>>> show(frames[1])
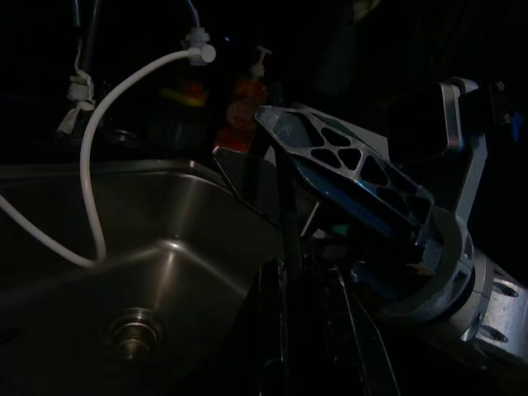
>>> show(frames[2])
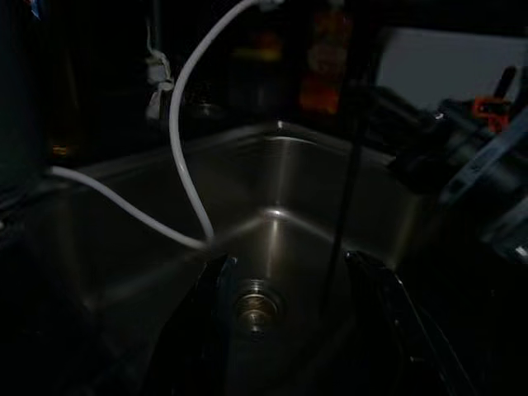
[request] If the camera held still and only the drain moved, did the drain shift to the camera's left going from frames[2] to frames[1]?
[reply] Yes.
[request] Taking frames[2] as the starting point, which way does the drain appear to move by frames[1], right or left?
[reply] Left.
